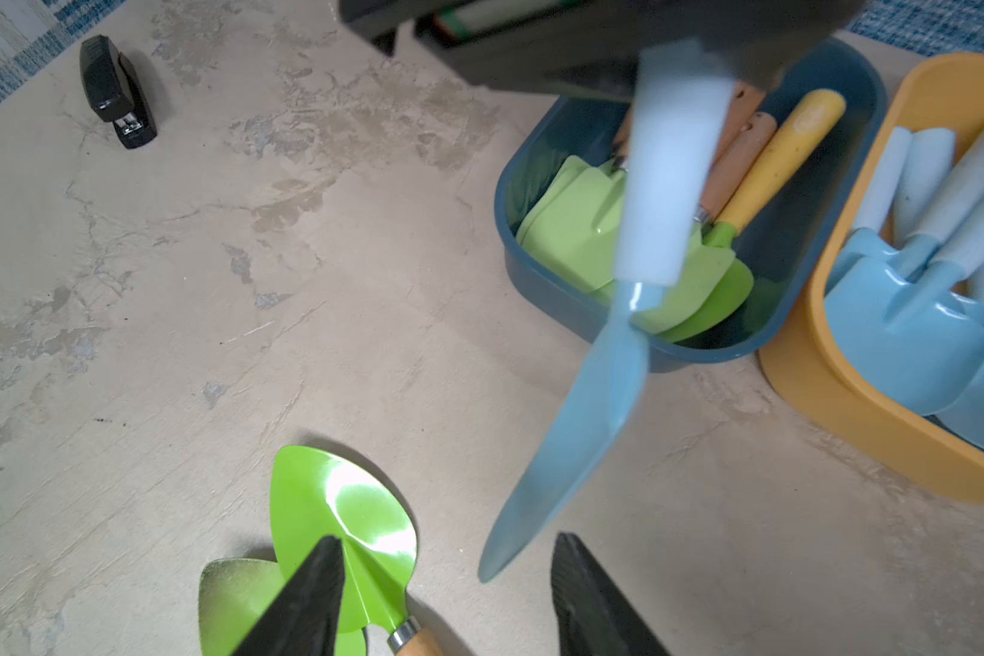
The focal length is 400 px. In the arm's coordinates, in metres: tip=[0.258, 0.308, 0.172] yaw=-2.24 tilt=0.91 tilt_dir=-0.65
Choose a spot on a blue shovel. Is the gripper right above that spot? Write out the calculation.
Blue shovel: pixel (916, 346)
Going straight down, the gripper lands at: (456, 554)
Error right in the image: about 0.256 m
Error up in the image: about 0.098 m
Image right, in the arm's axes = (cos(yaw), sin(yaw)) = (cos(-2.24), sin(-2.24)) = (-0.620, -0.784)
Image up, in the arm's axes = (-sin(yaw), cos(yaw)) = (0.784, -0.620)
Move = error right * image right + error up * image up = 0.256 * (-0.620, -0.784) + 0.098 * (0.784, -0.620) = (-0.082, -0.261) m
Target = tip + move = (0.258, 0.308) + (-0.082, -0.261) = (0.176, 0.047) m
Distance to move = sqrt((-0.082)^2 + (-0.261)^2) = 0.274 m
Lined up (within 0.02 m)? 0.274 >= 0.02, so no
